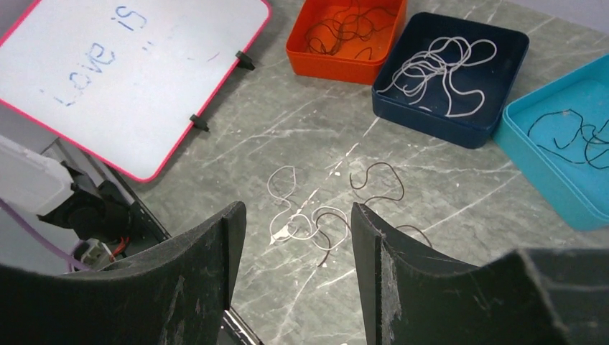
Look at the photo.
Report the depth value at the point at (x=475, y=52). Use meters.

0.518

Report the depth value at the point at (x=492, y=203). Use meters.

0.431

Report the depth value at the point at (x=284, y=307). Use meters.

0.436

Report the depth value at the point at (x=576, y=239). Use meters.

0.392

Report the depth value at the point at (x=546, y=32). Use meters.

0.519

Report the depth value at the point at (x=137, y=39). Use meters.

0.540

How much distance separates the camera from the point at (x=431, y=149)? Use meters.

0.481

